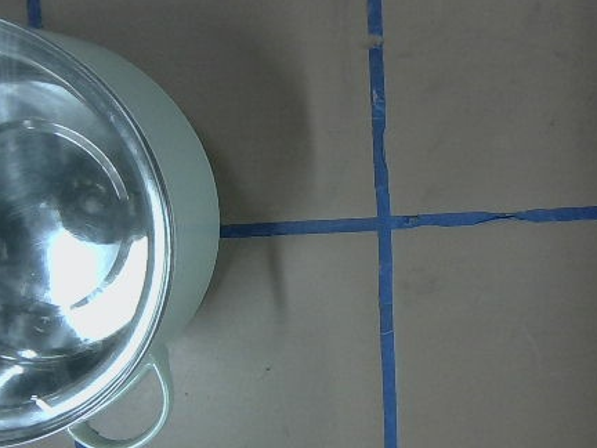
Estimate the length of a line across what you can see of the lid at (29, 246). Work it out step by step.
True size ≈ 22.3 cm
Opposite edges: (29, 31), (29, 439)
Apparent size = 439 - 31 = 408 px
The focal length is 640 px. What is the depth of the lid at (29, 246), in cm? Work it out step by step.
Distance = focal length × true size / apparent size = 640 × 22.3 / 408 = 35.0 cm
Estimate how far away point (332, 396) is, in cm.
49.8
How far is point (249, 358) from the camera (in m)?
0.495
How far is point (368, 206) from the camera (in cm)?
47.3
